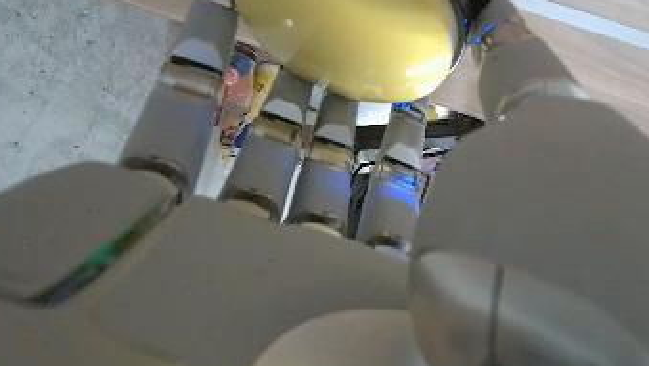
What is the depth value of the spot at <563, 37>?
29.2 centimeters
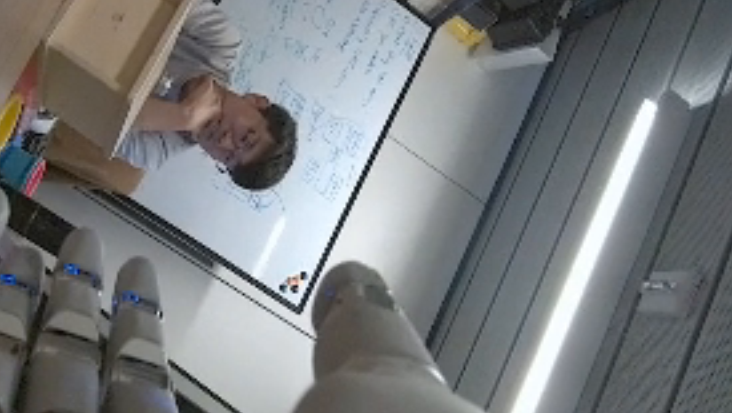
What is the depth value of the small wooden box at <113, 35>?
58.7 centimeters
